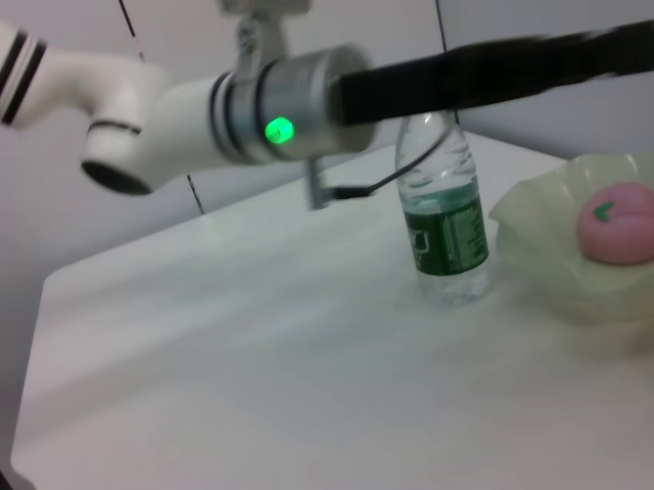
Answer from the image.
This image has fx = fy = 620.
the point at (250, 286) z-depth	627 mm
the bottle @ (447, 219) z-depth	463 mm
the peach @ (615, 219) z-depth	469 mm
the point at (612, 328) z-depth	423 mm
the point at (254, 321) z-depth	559 mm
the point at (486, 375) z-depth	413 mm
